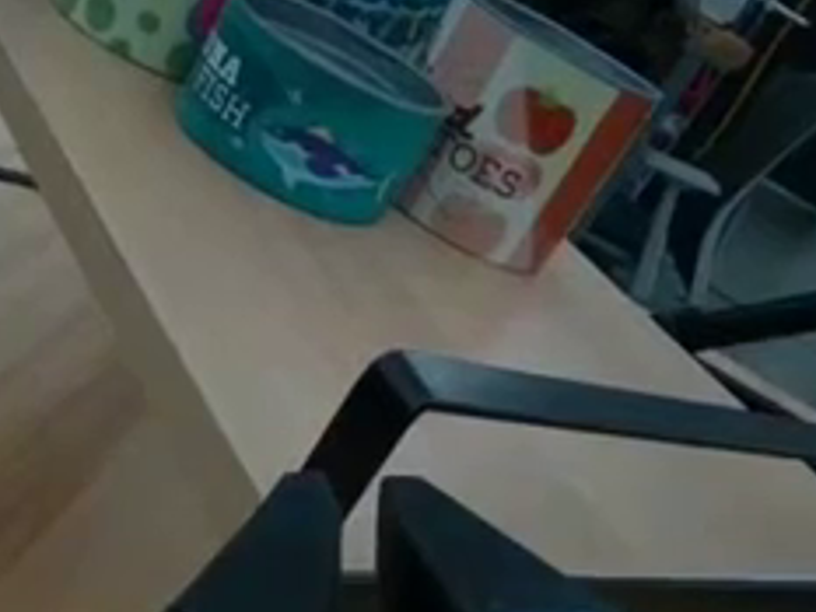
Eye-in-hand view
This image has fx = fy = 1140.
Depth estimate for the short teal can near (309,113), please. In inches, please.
Roughly 10 in.
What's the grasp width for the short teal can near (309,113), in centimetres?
Roughly 6 cm.
